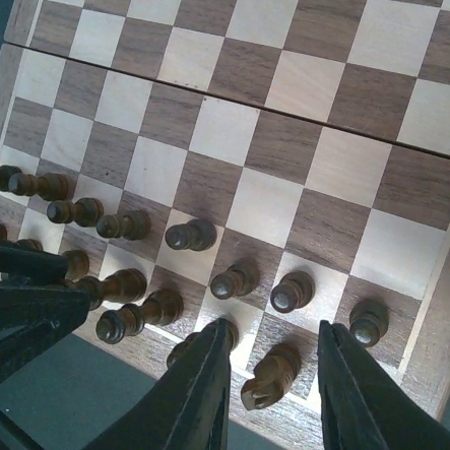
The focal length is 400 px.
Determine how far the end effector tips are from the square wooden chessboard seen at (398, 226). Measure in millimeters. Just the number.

91

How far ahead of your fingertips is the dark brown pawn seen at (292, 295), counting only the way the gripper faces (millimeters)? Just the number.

50

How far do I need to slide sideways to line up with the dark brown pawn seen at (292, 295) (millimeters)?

right: 8

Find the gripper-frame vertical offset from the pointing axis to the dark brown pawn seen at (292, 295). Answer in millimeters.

down: 24

